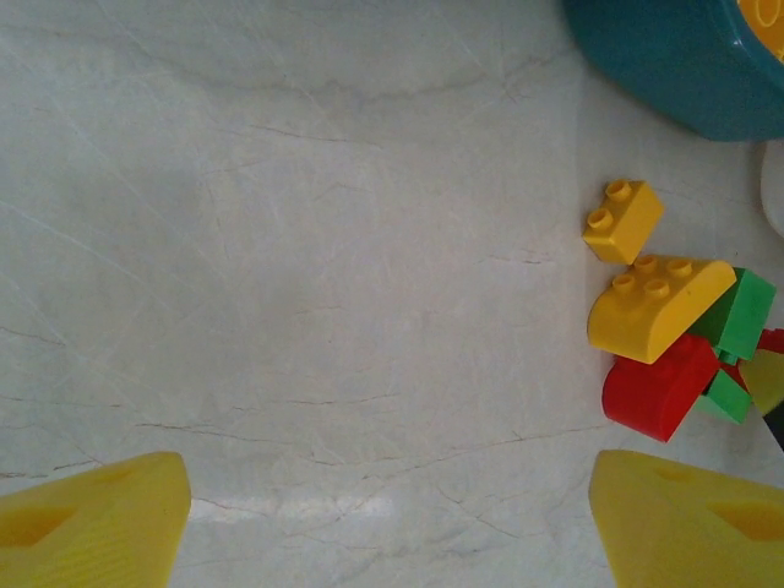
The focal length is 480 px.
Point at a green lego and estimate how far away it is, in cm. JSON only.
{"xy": [733, 324], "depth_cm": 22.1}
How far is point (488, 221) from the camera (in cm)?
19.0
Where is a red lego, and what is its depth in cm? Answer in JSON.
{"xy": [649, 398], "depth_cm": 21.4}
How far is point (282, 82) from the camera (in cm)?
14.8
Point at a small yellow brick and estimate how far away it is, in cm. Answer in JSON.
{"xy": [619, 229], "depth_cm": 20.1}
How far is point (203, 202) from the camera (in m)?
0.144
